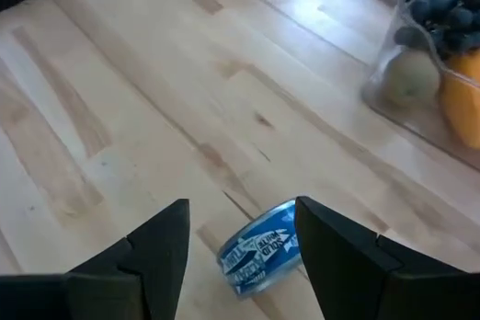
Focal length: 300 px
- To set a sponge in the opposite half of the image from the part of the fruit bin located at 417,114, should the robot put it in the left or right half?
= left
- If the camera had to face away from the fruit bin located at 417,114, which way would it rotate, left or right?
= left
